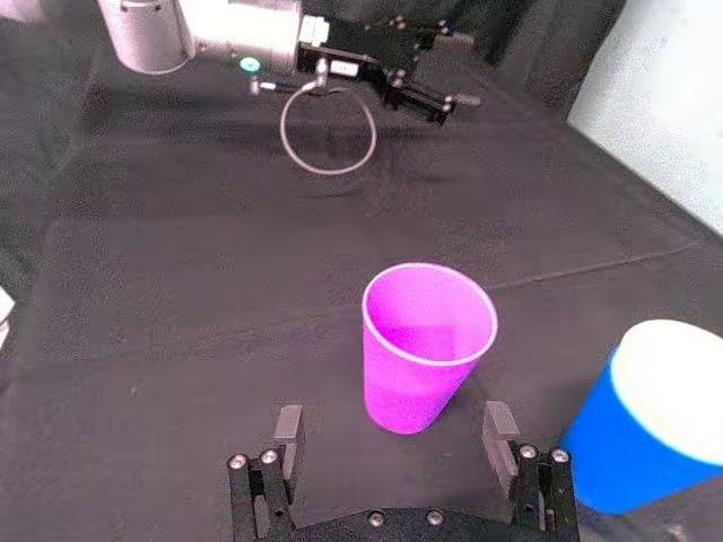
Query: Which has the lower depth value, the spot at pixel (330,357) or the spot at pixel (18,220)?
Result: The spot at pixel (330,357).
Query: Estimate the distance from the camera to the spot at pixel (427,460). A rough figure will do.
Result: 0.24 metres.
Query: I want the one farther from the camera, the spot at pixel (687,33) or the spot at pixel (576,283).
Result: The spot at pixel (687,33).
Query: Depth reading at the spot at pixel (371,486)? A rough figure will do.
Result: 0.23 metres.
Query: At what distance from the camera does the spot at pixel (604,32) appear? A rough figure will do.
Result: 0.71 metres.
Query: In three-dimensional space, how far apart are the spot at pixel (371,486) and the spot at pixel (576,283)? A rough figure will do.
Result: 0.24 metres.
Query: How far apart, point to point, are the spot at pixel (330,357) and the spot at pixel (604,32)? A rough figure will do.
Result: 0.74 metres.
